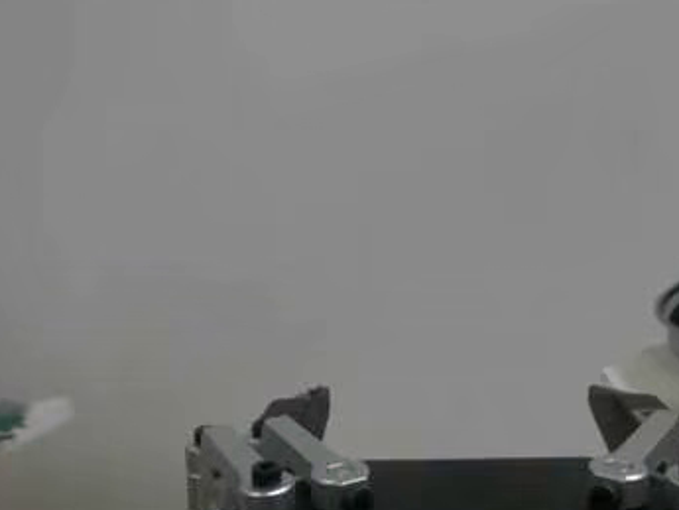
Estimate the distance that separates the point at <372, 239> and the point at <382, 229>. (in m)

0.014

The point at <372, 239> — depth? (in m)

0.663

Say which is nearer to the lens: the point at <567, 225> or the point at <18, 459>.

point at <567, 225>

